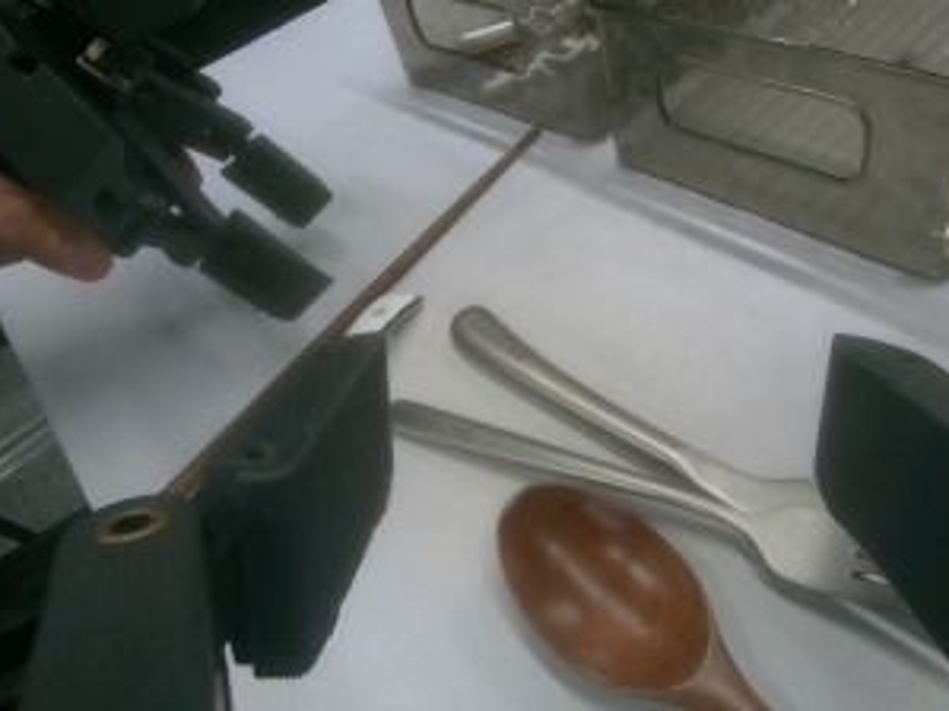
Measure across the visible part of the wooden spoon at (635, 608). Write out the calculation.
Physical size ≈ 3.9 cm
Opposite edges: (575, 669), (685, 559)
Size in the image = √((685 - 575)² + (669 - 559)²) = 156 px
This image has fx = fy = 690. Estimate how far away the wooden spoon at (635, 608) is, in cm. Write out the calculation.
Depth = focal length · physical size / size in the image = 690 · 3.9 / 156 = 17.2 cm
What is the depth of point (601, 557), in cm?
17.7
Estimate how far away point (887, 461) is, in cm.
8.7
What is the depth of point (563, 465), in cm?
21.7
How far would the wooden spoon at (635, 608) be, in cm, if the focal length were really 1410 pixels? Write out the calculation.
Depth = focal length · physical size / size in the image = 1410 · 3.9 / 156 = 35.2 cm
